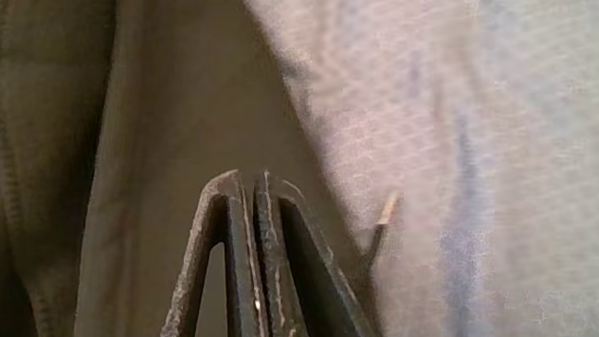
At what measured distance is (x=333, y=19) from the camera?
0.998ft

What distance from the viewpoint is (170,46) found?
0.892ft

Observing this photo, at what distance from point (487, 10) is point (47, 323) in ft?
0.780

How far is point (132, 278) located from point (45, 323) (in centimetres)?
4.9

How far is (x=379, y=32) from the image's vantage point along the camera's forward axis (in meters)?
0.299

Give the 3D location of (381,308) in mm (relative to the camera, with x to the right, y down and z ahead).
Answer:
(32, 56, 251)

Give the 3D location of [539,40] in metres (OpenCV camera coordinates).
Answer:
(0.101, -0.055, 0.288)

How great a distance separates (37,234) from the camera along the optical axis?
242mm

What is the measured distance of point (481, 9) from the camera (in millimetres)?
297

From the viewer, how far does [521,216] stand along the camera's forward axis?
25.9 centimetres

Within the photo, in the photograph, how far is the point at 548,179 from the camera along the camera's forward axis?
26.4cm

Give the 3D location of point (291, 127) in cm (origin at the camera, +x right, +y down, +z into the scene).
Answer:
(-0.5, -1.7, 27.1)

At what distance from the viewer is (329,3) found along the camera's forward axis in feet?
1.010

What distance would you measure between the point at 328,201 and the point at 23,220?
0.128m

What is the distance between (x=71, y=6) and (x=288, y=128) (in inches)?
4.13

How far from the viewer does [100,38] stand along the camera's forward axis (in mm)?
256
